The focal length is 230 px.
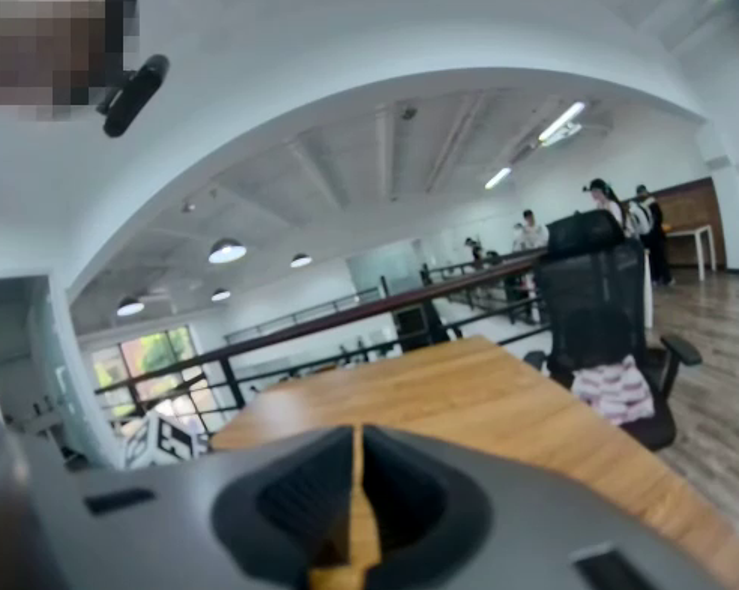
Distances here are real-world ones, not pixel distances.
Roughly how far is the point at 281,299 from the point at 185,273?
9.160 ft

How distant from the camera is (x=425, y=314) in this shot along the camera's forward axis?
112.3cm

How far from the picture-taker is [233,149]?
111.2cm

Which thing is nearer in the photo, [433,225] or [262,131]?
[262,131]

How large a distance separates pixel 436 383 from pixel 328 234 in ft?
20.496

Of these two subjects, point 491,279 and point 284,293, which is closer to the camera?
point 491,279

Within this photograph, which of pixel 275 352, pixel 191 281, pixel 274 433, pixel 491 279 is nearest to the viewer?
pixel 274 433

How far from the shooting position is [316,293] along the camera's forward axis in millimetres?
6414

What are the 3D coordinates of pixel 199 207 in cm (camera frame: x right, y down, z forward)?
(-317.7, -171.2, 352.6)

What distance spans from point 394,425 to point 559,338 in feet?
2.895

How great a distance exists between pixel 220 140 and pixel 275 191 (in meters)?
3.684

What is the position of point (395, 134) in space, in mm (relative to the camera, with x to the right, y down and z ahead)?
(485, -2868, 3619)

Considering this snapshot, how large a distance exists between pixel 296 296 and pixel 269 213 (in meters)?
2.484

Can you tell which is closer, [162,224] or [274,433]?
[274,433]

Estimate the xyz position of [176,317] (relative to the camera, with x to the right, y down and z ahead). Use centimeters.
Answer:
(-492.0, 48.7, 464.6)

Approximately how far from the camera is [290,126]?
113.0cm

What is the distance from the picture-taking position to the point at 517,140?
3.974 m

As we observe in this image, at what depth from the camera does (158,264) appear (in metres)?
4.131

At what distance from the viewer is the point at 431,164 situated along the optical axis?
4986mm

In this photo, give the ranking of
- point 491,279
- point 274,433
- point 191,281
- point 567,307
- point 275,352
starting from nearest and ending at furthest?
point 274,433 < point 567,307 < point 491,279 < point 191,281 < point 275,352

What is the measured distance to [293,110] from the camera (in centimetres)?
101.7

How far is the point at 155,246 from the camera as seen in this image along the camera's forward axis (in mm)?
3826

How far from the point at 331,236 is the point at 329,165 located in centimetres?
235.8
